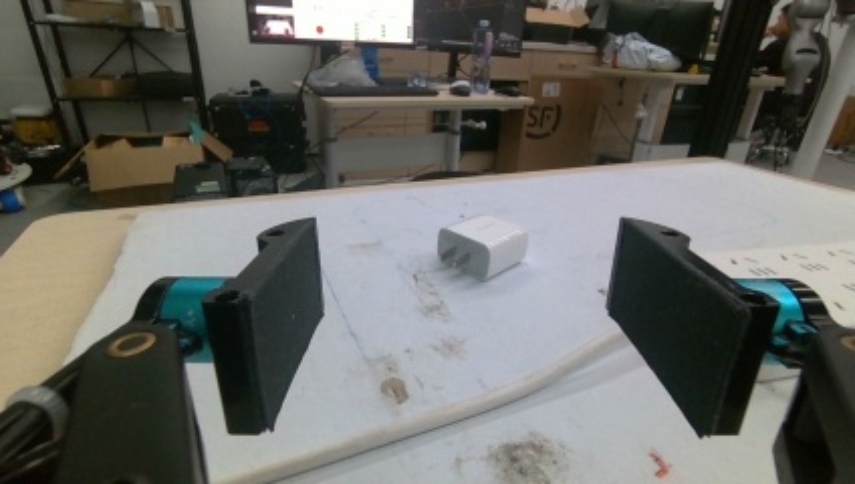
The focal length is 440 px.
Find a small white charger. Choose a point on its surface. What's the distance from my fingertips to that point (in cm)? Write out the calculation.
Where the fingertips would meet: at (465, 270), depth ≈ 11.4 cm
Small white charger: at (482, 245), depth ≈ 29.5 cm
Ahead = object depth − fingertip depth = 29.5 − 11.4 = 18.1 cm
Right of the fingertips ≈ 2.7 cm
Down from the fingertips ≈ -0.5 cm
Distance = √(ahead² + right² + down²) = √(18.1² + 2.7² + (-0.5)²) = 18.3 cm
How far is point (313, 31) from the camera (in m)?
1.568
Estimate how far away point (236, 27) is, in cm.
267.2
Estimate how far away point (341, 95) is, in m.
1.447
